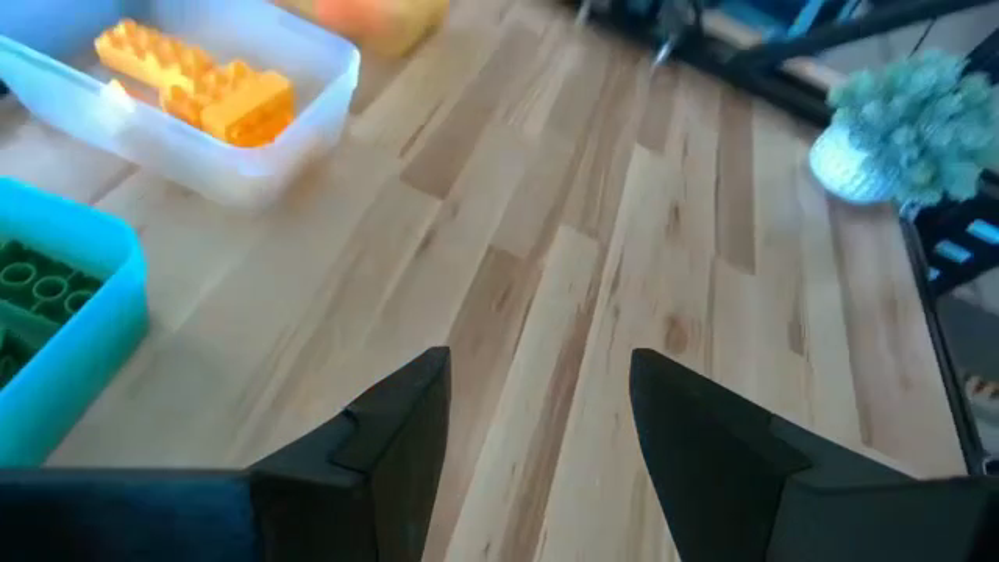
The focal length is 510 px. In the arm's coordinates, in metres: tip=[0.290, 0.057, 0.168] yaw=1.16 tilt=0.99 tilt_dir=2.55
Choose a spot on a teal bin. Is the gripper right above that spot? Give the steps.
Teal bin: pixel (47, 373)
Spot straight below the gripper: (423, 527)
Offset right in the picture: about -0.160 m
Offset up in the picture: about 0.036 m
Picture right, in the arm's axes = (cos(yaw), sin(yaw)) = (cos(1.16), sin(1.16)) = (0.399, 0.917)
Picture up, in the arm's axes = (-sin(yaw), cos(yaw)) = (-0.917, 0.399)
Move = offset right * picture right + offset up * picture up = -0.160 * (0.399, 0.917) + 0.036 * (-0.917, 0.399) = (-0.097, -0.132) m
Goal = tip + move = (0.290, 0.057) + (-0.097, -0.132) = (0.193, -0.075) m
Distance to move = sqrt((-0.097)^2 + (-0.132)^2) = 0.164 m
Lined up (within 0.02 m)? 0.164 >= 0.02, so no
